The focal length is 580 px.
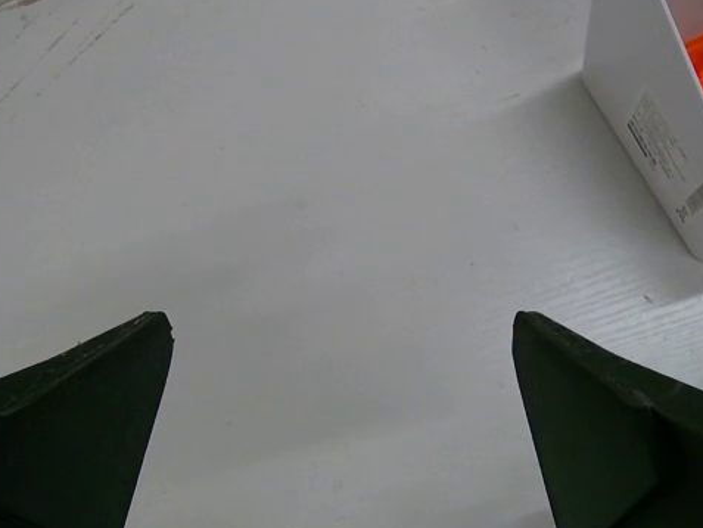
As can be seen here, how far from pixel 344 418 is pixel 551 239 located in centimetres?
15.2

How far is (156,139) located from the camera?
1.360 ft

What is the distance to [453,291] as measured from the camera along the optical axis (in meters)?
0.33

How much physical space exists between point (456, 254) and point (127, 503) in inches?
9.48

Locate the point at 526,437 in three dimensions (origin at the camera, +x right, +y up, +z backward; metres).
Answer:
(0.089, -0.088, -0.290)

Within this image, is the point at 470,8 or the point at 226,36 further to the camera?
the point at 226,36

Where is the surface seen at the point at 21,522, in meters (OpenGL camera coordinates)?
(-0.050, -0.039, -0.087)

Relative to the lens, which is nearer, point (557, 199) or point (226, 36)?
point (557, 199)

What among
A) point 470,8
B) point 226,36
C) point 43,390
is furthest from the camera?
point 226,36

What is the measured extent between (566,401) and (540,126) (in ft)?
0.89

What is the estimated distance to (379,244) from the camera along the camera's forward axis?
346mm

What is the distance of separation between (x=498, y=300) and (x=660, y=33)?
149mm

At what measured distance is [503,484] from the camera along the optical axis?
28.5 cm

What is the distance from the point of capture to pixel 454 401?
0.30m

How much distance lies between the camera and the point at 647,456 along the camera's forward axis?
8.0 cm

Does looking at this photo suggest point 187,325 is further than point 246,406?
Yes

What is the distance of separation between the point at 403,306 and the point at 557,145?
134 millimetres

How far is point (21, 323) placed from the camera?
0.39m

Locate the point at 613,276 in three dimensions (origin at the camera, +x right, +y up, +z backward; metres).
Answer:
(0.141, -0.007, -0.307)

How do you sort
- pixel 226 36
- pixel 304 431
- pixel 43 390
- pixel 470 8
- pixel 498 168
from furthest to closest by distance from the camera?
1. pixel 226 36
2. pixel 470 8
3. pixel 498 168
4. pixel 304 431
5. pixel 43 390

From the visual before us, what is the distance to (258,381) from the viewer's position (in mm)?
333

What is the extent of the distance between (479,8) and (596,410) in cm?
35.6

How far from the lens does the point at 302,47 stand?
1.352ft
